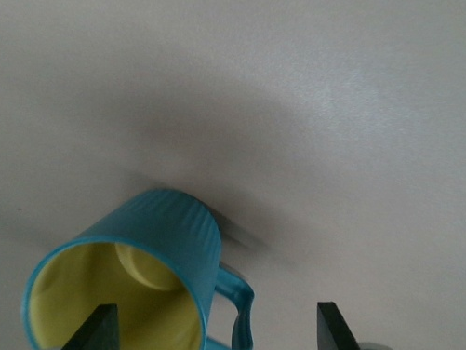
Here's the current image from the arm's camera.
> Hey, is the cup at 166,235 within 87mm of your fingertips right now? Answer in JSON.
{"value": true}
